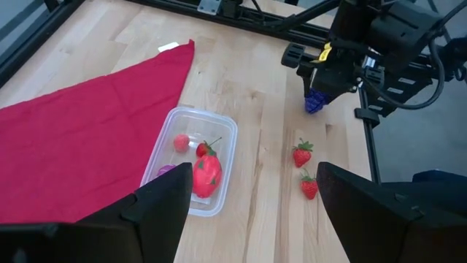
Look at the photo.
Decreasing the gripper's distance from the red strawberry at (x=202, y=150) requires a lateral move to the left.
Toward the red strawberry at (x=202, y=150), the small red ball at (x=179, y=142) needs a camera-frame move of 4.0 centimeters to the right, 1.2 centimeters down and 0.8 centimeters back.
